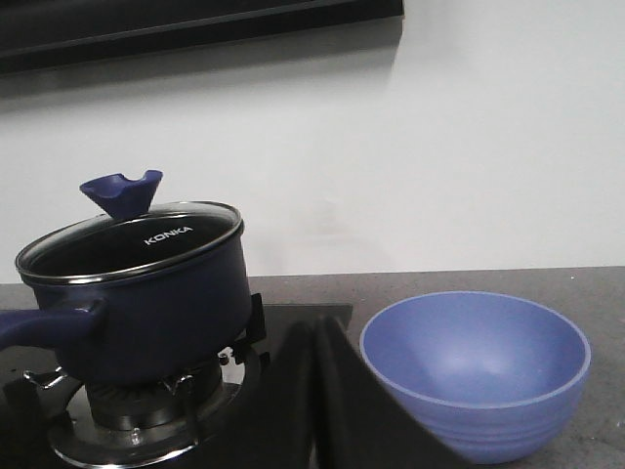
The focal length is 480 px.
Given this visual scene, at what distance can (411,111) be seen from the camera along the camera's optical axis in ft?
1.838

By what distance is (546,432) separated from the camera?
280 millimetres

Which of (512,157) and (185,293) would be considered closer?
(185,293)

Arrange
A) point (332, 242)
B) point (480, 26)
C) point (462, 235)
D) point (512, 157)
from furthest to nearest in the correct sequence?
1. point (332, 242)
2. point (462, 235)
3. point (512, 157)
4. point (480, 26)

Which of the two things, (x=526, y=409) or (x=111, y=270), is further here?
(x=111, y=270)

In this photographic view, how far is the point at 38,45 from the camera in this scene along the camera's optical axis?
568mm

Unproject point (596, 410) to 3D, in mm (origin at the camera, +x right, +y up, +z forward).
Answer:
(204, -136, 352)

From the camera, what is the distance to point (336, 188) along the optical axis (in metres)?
0.608

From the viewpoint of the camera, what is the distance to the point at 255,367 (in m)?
0.439

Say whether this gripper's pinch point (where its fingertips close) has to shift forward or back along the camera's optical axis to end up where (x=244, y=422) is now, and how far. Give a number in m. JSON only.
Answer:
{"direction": "back", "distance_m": 0.045}

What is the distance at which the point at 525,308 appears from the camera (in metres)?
0.369

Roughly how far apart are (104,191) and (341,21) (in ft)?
0.926

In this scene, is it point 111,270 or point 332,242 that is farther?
point 332,242

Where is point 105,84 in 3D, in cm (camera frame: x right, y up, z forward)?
(-27.4, 18.2, 62.7)

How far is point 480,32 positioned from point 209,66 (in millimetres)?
318

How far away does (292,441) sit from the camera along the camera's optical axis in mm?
67

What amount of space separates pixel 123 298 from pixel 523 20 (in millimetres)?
476

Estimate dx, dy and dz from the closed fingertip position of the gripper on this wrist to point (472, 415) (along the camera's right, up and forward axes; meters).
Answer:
(0.087, -0.076, 0.154)

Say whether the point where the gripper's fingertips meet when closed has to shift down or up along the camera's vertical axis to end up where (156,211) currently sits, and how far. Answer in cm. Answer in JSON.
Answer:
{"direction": "up", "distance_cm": 4.3}

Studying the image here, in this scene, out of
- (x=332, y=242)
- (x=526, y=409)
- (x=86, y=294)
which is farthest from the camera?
(x=332, y=242)

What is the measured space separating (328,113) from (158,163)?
0.243m

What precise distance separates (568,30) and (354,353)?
0.533 metres

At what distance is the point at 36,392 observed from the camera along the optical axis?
45.0 centimetres

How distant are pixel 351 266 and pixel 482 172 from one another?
20.5cm

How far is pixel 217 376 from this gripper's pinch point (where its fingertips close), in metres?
0.316

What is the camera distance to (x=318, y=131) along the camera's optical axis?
1.932 feet

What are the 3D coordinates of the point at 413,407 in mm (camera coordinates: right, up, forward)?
(58, -110, 289)
